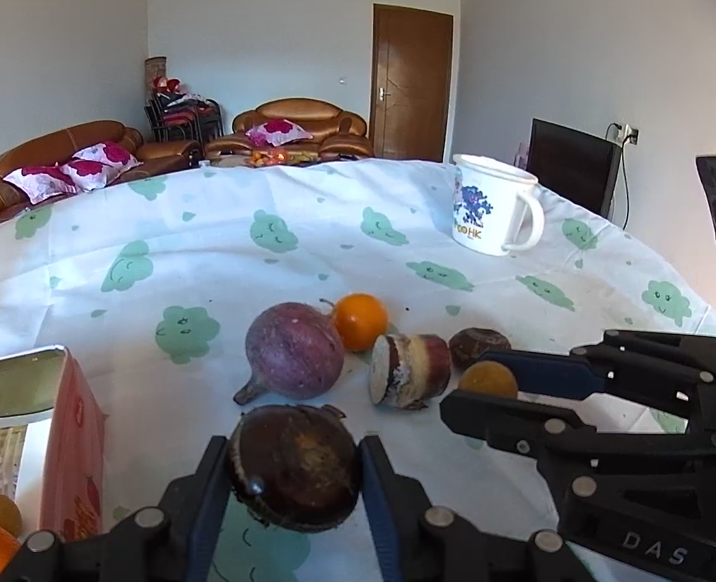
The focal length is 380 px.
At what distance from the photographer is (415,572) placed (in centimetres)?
6.0

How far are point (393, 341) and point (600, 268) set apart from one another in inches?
13.42

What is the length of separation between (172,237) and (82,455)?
0.25m

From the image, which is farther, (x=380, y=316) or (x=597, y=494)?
(x=380, y=316)

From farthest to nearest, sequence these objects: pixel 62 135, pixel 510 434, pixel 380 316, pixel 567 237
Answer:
1. pixel 62 135
2. pixel 567 237
3. pixel 380 316
4. pixel 510 434

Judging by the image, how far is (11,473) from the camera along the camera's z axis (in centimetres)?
11.0

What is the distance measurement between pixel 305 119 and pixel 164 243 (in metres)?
3.59

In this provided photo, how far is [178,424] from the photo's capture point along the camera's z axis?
164 millimetres

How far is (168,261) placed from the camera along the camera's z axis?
30.3 centimetres

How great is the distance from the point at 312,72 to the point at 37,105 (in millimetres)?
2792

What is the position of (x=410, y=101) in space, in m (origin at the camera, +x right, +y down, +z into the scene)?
(0.668, -2.180, 3.902)

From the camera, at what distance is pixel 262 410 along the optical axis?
10.5 centimetres

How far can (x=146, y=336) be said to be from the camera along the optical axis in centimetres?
21.9

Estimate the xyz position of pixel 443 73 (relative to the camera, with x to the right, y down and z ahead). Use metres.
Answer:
(1.063, -2.510, 3.718)

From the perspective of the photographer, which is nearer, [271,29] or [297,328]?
[297,328]

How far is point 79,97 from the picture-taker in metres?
2.38

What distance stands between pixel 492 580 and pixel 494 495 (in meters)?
0.10

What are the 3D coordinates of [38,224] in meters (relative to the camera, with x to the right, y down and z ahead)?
(-0.314, -0.084, 0.274)

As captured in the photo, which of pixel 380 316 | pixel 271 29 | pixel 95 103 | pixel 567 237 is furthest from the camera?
pixel 271 29

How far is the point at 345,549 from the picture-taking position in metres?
0.12

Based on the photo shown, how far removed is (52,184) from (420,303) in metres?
2.34

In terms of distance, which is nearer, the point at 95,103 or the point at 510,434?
the point at 510,434

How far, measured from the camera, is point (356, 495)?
9.5cm
